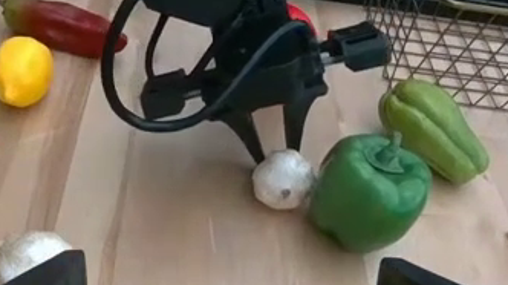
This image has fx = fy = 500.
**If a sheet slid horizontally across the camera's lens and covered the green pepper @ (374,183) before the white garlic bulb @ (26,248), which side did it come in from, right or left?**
Right

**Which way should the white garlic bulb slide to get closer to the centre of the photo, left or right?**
Right

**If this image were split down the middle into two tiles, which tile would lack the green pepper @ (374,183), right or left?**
Left

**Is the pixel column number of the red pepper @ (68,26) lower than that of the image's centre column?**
Yes

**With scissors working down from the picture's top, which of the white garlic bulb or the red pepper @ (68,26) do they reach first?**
The red pepper

